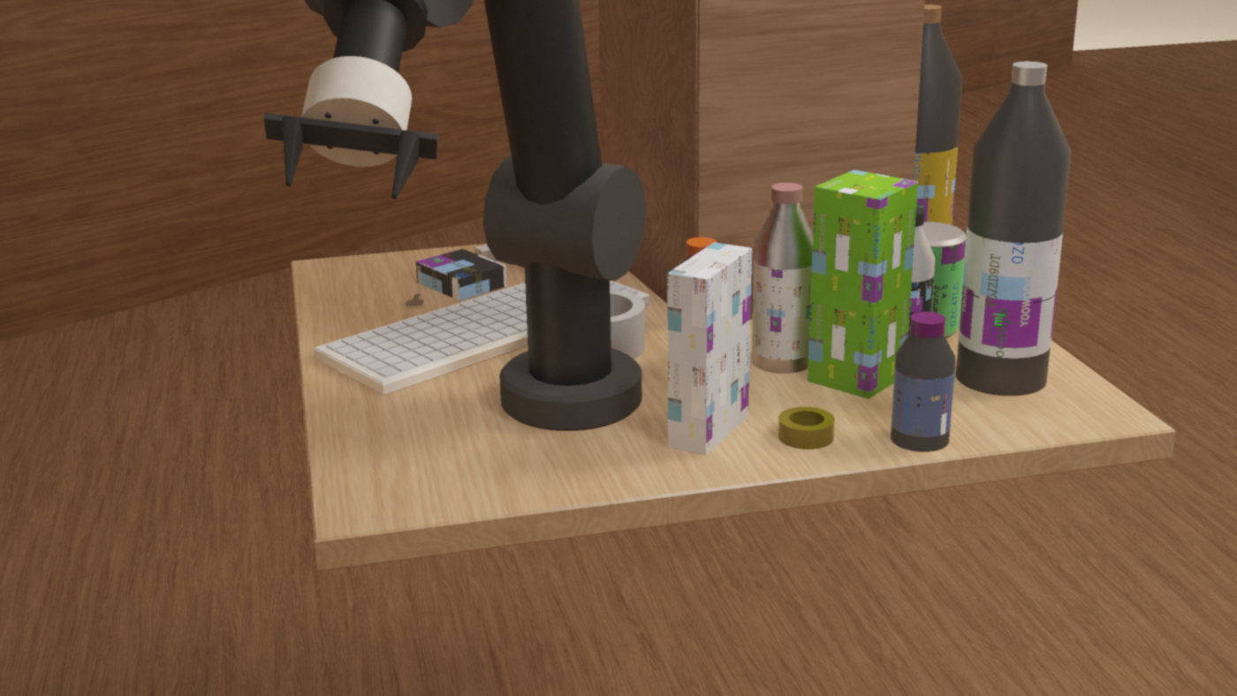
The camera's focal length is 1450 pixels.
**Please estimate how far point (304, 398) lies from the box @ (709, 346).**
Straight line: 42 centimetres.

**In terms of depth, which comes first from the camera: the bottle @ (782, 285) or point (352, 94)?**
Point (352, 94), it seems.

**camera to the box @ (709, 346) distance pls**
Maybe 125 centimetres.

